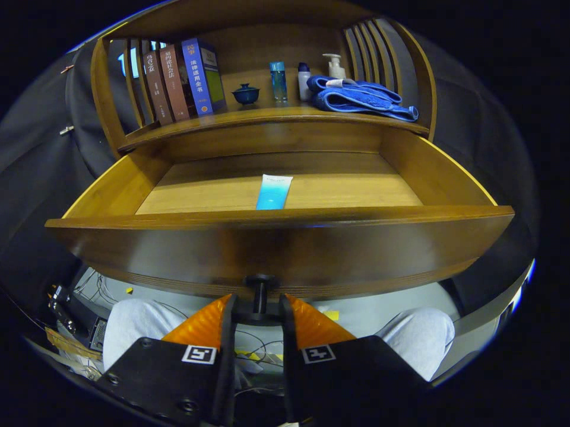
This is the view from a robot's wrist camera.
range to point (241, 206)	27.7 centimetres
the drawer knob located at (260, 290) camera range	12.1 centimetres
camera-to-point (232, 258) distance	11.3 centimetres
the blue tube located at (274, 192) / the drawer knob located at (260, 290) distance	19.3 centimetres
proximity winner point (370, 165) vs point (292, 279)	Point (292, 279)
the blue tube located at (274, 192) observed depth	28.8 centimetres
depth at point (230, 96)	49.2 centimetres
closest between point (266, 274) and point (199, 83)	Point (266, 274)
